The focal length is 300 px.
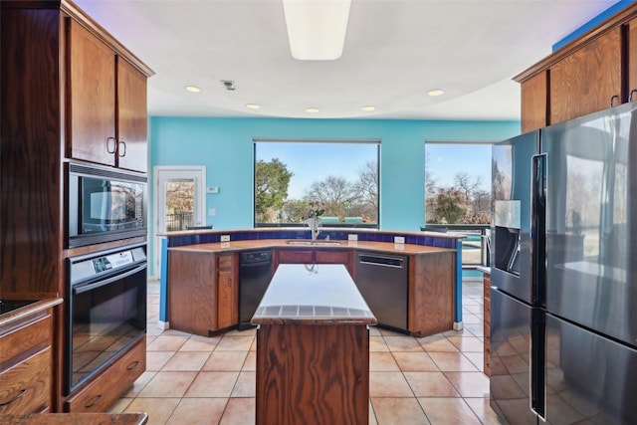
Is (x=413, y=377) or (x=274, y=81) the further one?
(x=274, y=81)

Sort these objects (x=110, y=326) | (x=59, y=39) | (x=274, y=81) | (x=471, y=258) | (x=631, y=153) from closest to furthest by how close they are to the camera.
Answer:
(x=631, y=153) → (x=59, y=39) → (x=110, y=326) → (x=274, y=81) → (x=471, y=258)

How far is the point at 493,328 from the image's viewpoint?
6.33ft

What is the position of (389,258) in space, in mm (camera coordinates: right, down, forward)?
(750, 482, 3184)

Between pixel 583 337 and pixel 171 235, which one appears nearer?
pixel 583 337

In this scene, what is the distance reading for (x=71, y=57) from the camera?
1.50 metres

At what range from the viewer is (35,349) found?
1.33m

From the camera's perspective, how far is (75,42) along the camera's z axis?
5.02 ft

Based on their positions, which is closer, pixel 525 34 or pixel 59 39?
pixel 59 39

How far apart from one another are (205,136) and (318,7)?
4186mm

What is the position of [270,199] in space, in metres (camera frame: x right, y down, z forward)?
(-0.86, -0.23, 5.37)

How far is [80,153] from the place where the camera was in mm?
1562

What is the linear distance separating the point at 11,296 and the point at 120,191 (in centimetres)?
73

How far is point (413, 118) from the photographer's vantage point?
5.17 meters

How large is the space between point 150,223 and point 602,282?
564 centimetres

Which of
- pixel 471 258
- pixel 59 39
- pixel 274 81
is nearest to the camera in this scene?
pixel 59 39

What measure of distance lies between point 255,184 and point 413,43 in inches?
144

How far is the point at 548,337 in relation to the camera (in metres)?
1.48

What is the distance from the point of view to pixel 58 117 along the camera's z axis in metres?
1.44

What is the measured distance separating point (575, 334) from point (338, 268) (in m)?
1.26

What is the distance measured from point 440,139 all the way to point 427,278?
10.0 ft

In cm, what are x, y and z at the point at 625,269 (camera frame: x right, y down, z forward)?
(114, 21, 112)

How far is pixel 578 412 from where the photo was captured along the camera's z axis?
4.32 feet
